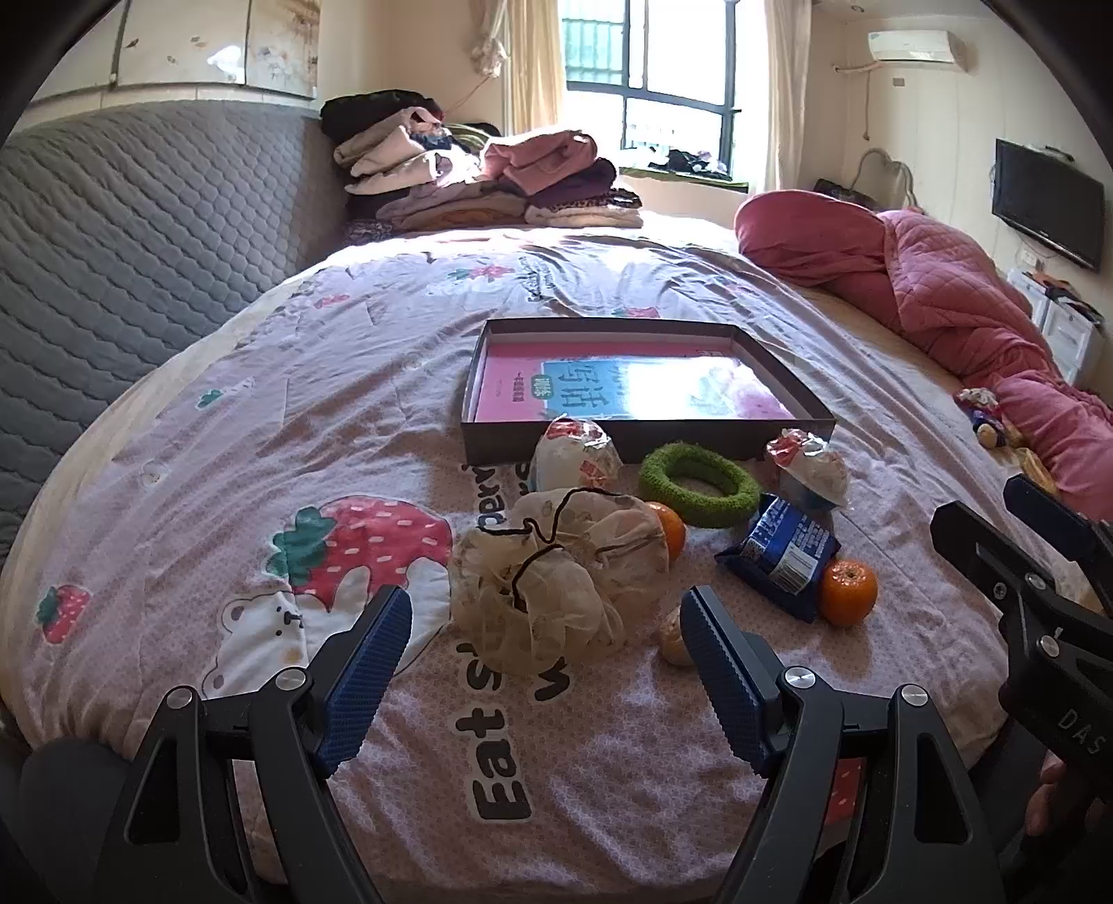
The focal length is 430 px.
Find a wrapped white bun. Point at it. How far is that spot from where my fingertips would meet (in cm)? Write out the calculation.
Where the fingertips would meet: at (549, 589), depth ≈ 13.1 cm
Wrapped white bun: at (574, 456), depth ≈ 23.7 cm
Forward = object depth − fingertip depth = 23.7 − 13.1 = 10.6 cm
Right of the fingertips ≈ 1.4 cm
Down from the fingertips ≈ -4.6 cm
Distance = √(forward² + right² + down²) = √(10.6² + 1.4² + (-4.6)²) = 11.6 cm
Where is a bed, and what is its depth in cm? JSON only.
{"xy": [209, 432], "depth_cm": 32.0}
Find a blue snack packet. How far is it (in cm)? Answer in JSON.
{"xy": [783, 550], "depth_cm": 21.3}
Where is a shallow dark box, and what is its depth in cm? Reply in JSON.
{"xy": [647, 446], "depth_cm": 29.8}
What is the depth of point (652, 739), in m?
0.16
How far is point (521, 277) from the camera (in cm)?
66.0
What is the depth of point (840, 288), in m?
0.74
